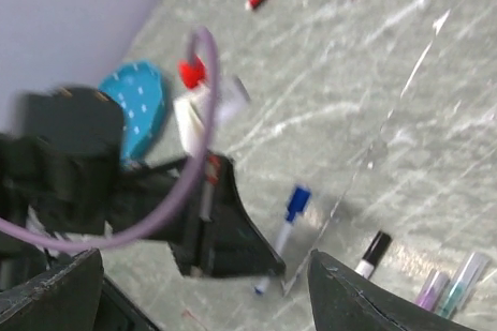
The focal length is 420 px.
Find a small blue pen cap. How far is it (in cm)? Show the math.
Position in the image: (301, 193)
Endpoints: (289, 222), (304, 187)
Apparent span = √((304 − 289)² + (222 − 187)²) = 38 px
Actual span ≈ 3.6 cm
Depth = focal length × actual span / apparent span = 420 × 3.6 / 38 = 39.8 cm
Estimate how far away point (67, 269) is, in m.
0.121
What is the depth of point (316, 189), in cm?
42.5
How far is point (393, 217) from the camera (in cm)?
37.0
